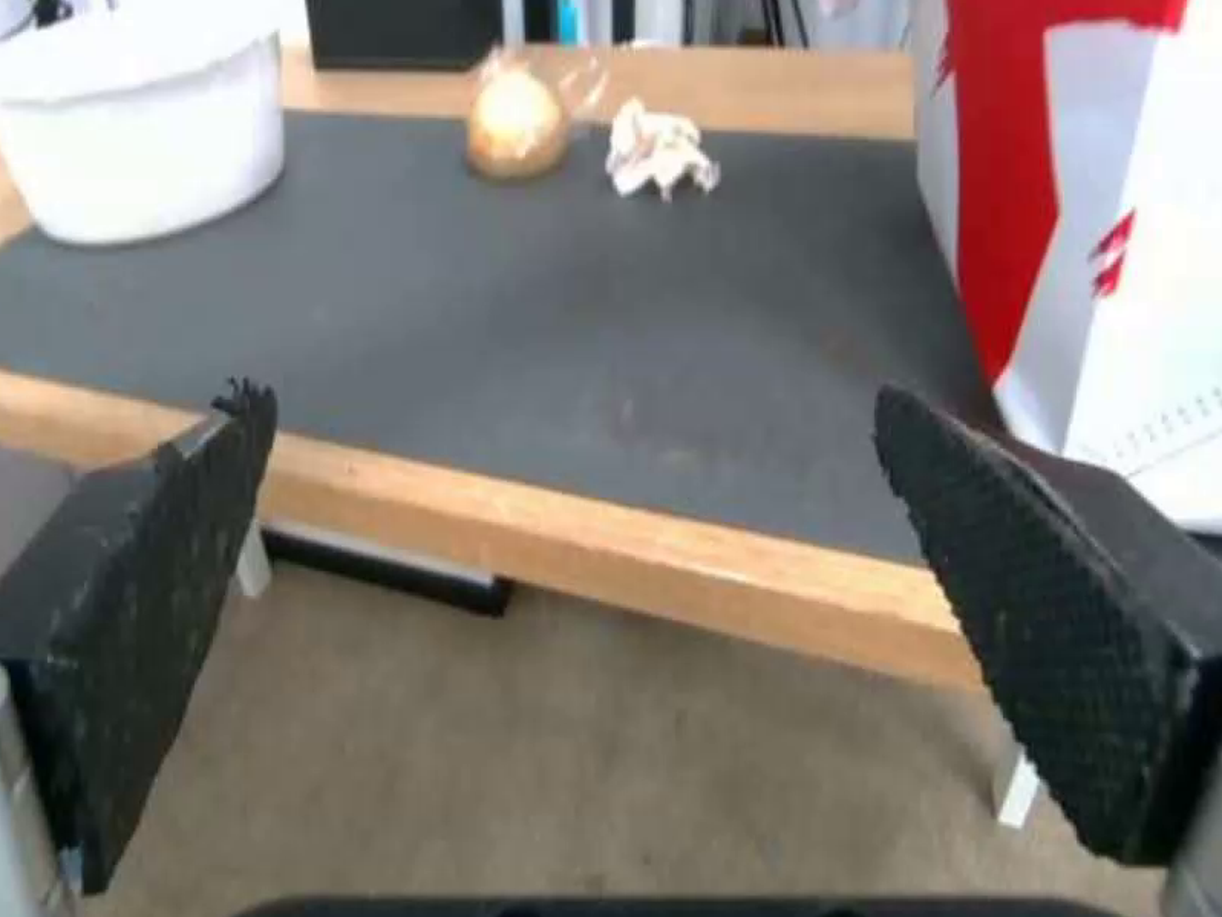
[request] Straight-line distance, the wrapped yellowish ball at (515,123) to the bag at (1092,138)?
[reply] 372 mm
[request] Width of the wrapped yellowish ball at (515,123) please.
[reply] 75 mm
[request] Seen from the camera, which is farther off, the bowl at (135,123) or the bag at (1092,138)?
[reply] the bowl
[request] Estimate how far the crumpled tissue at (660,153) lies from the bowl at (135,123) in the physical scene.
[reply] 355 mm
